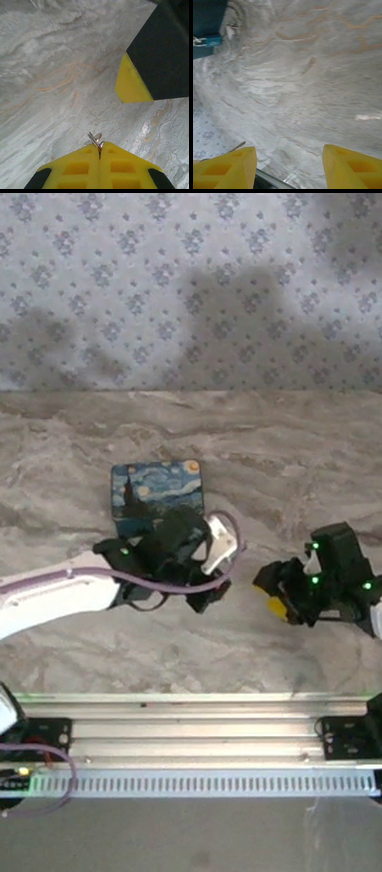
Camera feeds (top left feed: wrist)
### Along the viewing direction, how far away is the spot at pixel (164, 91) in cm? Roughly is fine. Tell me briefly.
That's 9 cm.

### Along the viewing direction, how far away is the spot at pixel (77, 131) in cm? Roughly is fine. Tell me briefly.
That's 20 cm.

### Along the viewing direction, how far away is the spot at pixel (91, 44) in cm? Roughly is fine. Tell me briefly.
That's 23 cm.

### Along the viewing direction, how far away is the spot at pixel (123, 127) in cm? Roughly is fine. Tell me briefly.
That's 21 cm.

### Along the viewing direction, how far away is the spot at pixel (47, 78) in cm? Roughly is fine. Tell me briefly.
That's 20 cm.

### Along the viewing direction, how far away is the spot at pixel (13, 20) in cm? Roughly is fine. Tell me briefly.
That's 21 cm.

